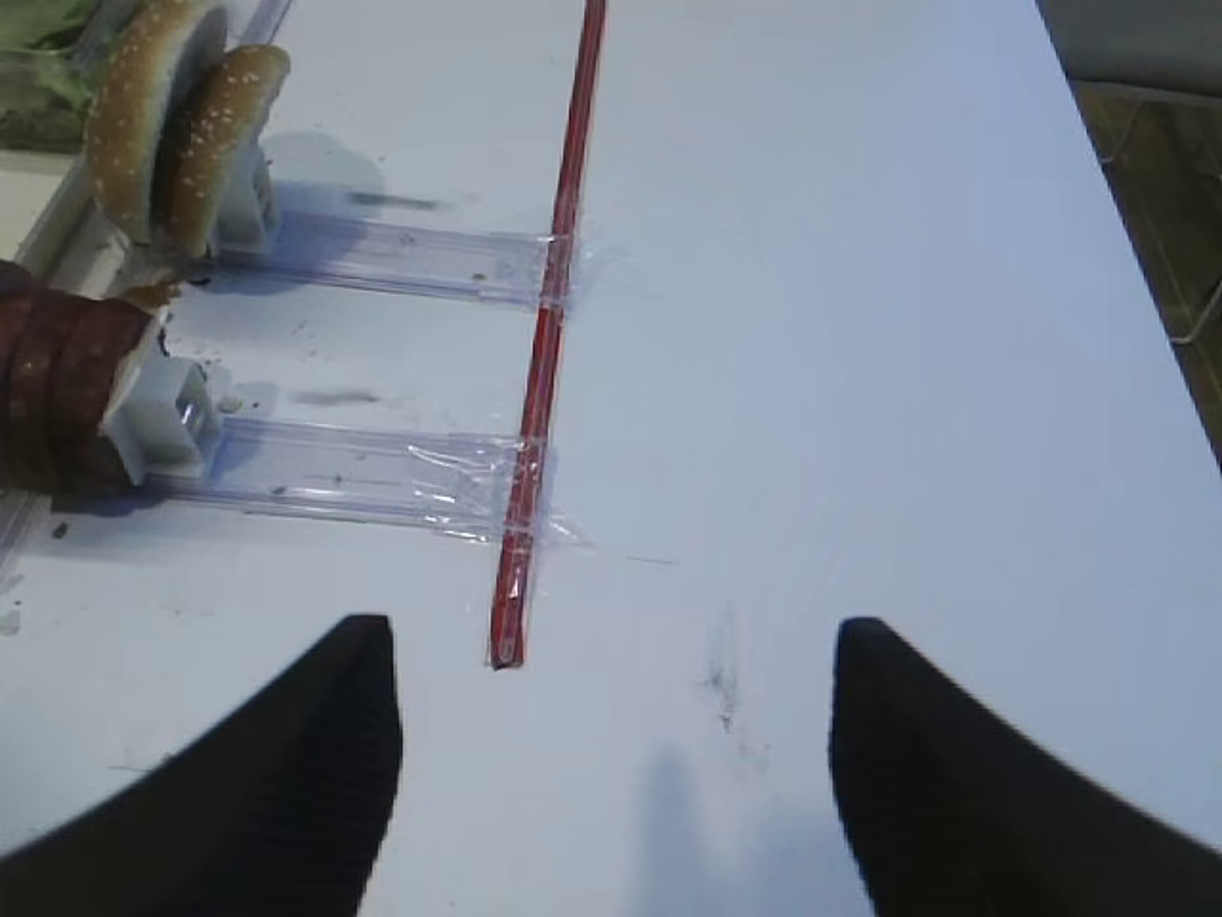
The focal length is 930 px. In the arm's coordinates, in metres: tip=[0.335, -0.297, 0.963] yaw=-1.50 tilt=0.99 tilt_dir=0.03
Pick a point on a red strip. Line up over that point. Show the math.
Red strip: at (554, 325)
Where the gripper would land: (572, 895)
Gap right in the image: about -0.013 m
Gap up in the image: about 0.199 m
Image right, in the arm's axes = (cos(yaw), sin(yaw)) = (cos(-1.50), sin(-1.50)) = (0.071, -0.997)
Image up, in the arm's axes = (-sin(yaw), cos(yaw)) = (0.997, 0.071)
Move = gap right * image right + gap up * image up = -0.013 * (0.071, -0.997) + 0.199 * (0.997, 0.071) = (0.197, 0.027) m
Goal = tip + move = (0.335, -0.297) + (0.197, 0.027) = (0.532, -0.270) m
Distance to move = sqrt(0.197^2 + 0.027^2) = 0.199 m
Already lined up (within 0.02 m)? 0.199 >= 0.02, so no
